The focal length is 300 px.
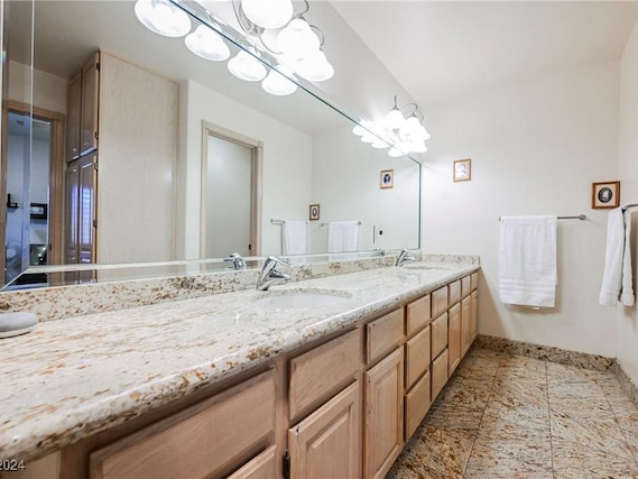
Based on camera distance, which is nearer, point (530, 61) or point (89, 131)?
point (89, 131)

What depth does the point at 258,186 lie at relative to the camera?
1399 millimetres

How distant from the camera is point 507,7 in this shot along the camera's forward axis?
67.0 inches

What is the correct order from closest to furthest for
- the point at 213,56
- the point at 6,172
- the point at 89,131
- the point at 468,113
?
the point at 6,172 < the point at 89,131 < the point at 213,56 < the point at 468,113

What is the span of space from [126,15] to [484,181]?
2.67 metres

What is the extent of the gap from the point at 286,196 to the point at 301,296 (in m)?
0.56

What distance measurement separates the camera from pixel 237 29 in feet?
3.84

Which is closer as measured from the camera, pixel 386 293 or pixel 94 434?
pixel 94 434

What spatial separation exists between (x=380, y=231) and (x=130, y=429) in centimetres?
219

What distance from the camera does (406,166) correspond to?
276 cm

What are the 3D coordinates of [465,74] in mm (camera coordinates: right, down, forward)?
(1189, -1332, 2391)

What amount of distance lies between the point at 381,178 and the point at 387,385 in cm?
178

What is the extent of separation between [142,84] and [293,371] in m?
0.98

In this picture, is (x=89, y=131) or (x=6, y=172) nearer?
(x=6, y=172)

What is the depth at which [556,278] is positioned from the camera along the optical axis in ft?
7.51

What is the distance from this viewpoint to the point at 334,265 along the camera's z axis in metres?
1.71

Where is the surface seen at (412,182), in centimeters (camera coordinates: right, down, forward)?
(89, -55, 283)

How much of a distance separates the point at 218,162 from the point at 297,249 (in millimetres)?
615

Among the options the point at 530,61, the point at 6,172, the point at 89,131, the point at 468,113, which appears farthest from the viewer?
the point at 468,113

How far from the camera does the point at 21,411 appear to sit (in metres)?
0.34

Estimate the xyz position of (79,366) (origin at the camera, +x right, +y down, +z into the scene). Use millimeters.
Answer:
(-375, 198, 467)

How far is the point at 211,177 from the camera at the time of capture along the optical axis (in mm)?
1171

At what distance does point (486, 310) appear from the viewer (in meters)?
2.62
